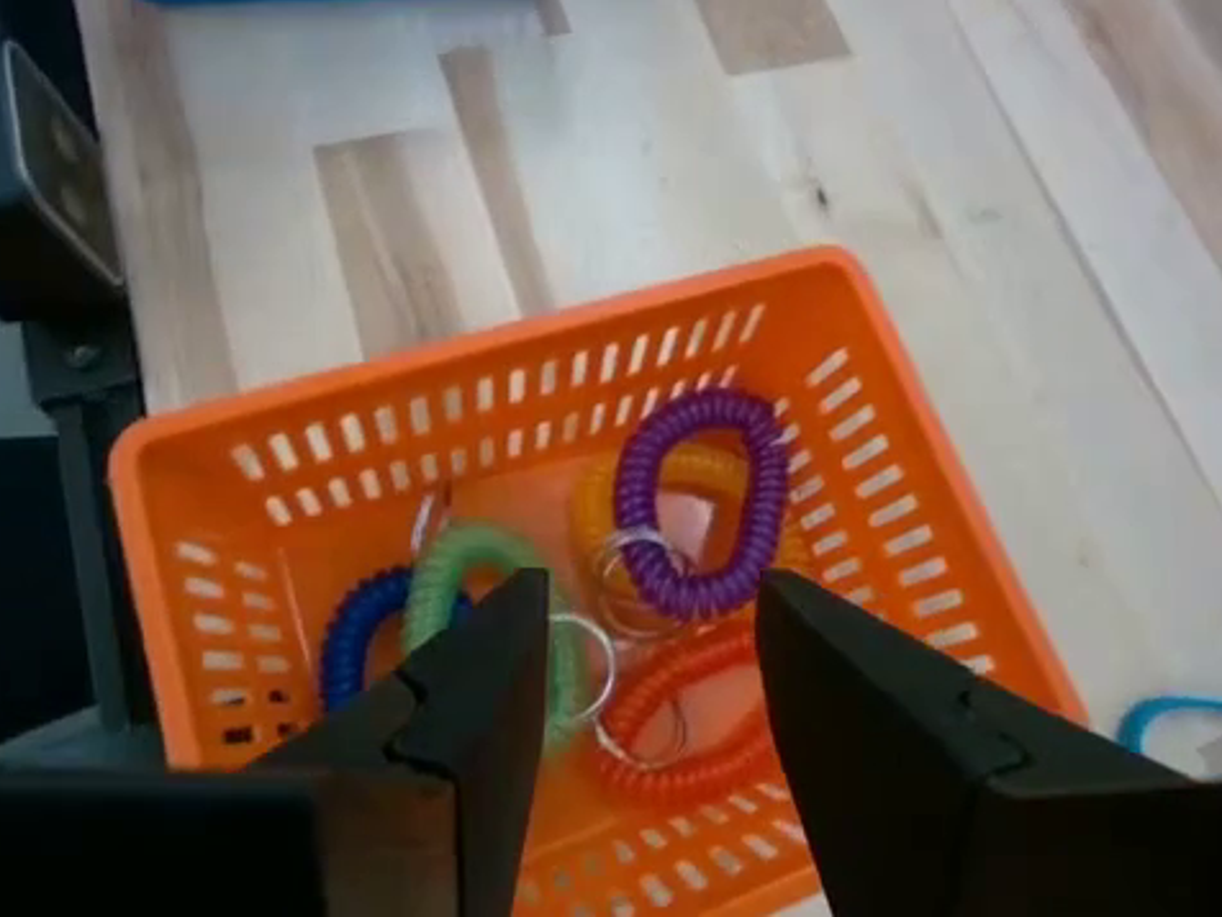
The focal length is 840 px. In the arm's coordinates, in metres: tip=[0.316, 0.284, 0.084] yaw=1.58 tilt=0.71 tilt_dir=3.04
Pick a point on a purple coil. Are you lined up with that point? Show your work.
Purple coil: at (691, 597)
Going straight down, the gripper lands at: (587, 669)
Error right in the picture ≈ 0.021 m
Error up in the picture ≈ 0.014 m
Picture right, in the arm's axes = (cos(yaw), sin(yaw)) = (cos(1.58), sin(1.58)) = (-0.009, 1.000)
Picture up, in the arm's axes = (-sin(yaw), cos(yaw)) = (-1.000, -0.009)
Move = error right × picture right + error up × picture up = 0.021 × (-0.009, 1.000) + 0.014 × (-1.000, -0.009) = (-0.014, 0.021) m
Goal = tip + move = (0.316, 0.284) + (-0.014, 0.021) = (0.302, 0.305) m
Length of the move = √((-0.014)² + 0.021²) = 0.025 m
Lined up (within 0.02 m)? 0.025 ≥ 0.02, so no
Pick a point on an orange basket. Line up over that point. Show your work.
Orange basket: at (275, 481)
Going straight down, the gripper lands at: (587, 669)
Error right in the picture ≈ -0.069 m
Error up in the picture ≈ 0.035 m
Picture right, in the arm's axes = (cos(yaw), sin(yaw)) = (cos(1.58), sin(1.58)) = (-0.009, 1.000)
Picture up, in the arm's axes = (-sin(yaw), cos(yaw)) = (-1.000, -0.009)
Move = error right × picture right + error up × picture up = -0.069 × (-0.009, 1.000) + 0.035 × (-1.000, -0.009) = (-0.034, -0.069) m
Goal = tip + move = (0.316, 0.284) + (-0.034, -0.069) = (0.282, 0.215) m
Length of the move = √((-0.034)² + (-0.069)²) = 0.077 m
Lined up to begin with (within 0.02 m)? 0.077 ≥ 0.02, so no
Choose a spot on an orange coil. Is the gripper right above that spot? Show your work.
Orange coil: at (720, 766)
Going straight down, the gripper lands at: (587, 669)
Error right in the picture ≈ 0.030 m
Error up in the picture ≈ -0.021 m
Picture right, in the arm's axes = (cos(yaw), sin(yaw)) = (cos(1.58), sin(1.58)) = (-0.009, 1.000)
Picture up, in the arm's axes = (-sin(yaw), cos(yaw)) = (-1.000, -0.009)
Move = error right × picture right + error up × picture up = 0.030 × (-0.009, 1.000) + (-0.021) × (-1.000, -0.009) = (0.021, 0.030) m
Goal = tip + move = (0.316, 0.284) + (0.021, 0.030) = (0.337, 0.314) m
Length of the move = √(0.021² + 0.030²) = 0.037 m
Lined up (within 0.02 m)? 0.037 ≥ 0.02, so no
